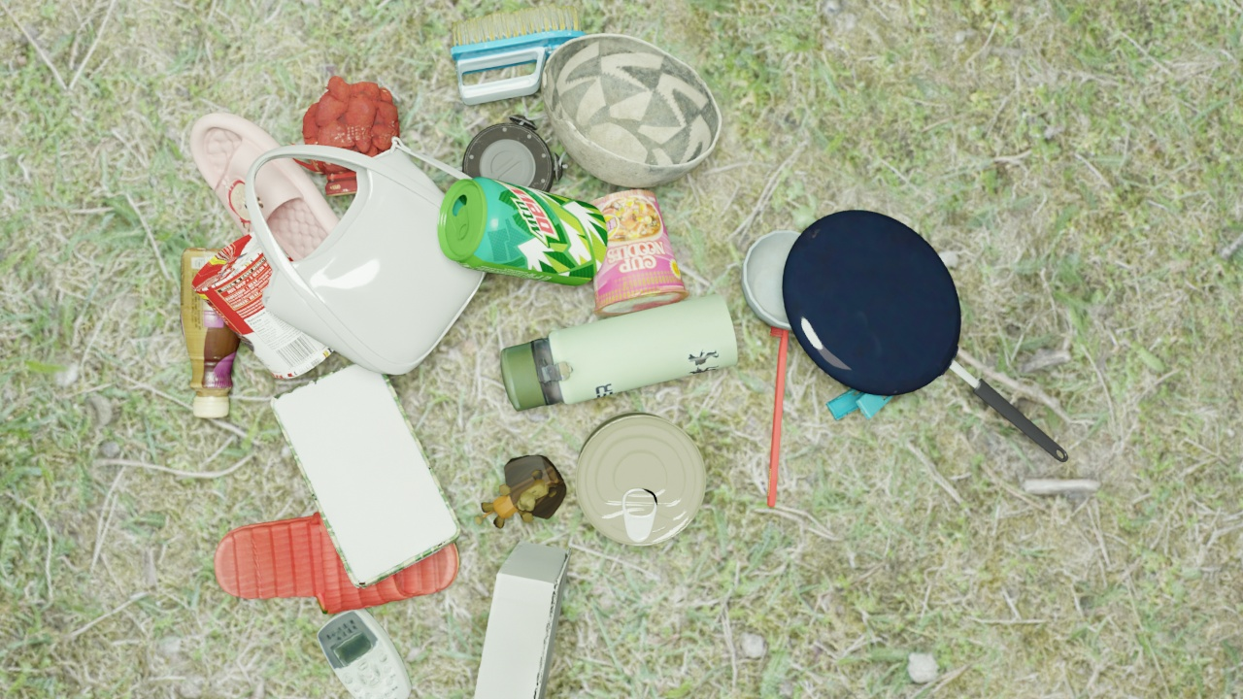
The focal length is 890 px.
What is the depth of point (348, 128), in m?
0.824
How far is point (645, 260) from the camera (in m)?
0.839
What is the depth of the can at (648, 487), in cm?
89.8
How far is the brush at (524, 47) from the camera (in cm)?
89.2
